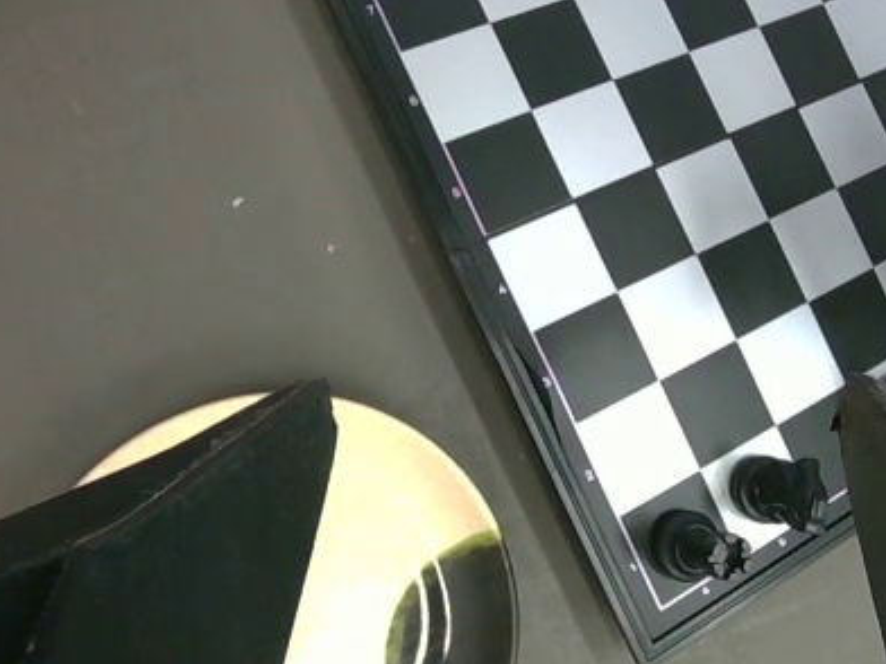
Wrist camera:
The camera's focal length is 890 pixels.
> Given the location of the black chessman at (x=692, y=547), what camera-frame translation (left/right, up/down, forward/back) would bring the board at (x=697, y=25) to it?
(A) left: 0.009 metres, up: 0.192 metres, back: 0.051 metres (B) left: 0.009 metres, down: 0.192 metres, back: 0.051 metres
(B)
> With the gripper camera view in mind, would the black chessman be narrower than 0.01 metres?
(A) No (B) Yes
(A)
